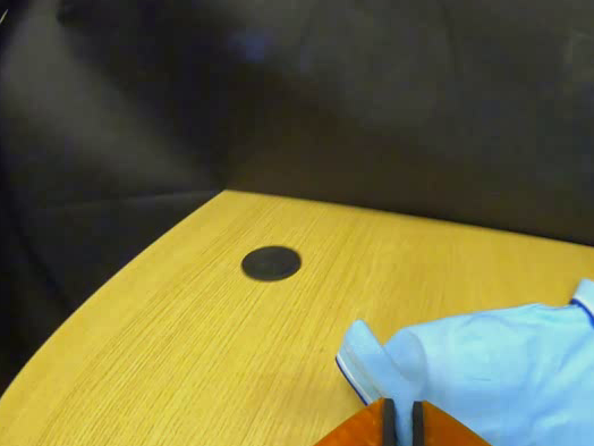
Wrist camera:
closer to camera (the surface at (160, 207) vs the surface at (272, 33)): The surface at (272, 33)
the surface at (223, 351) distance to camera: 231 mm
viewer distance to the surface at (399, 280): 289 mm
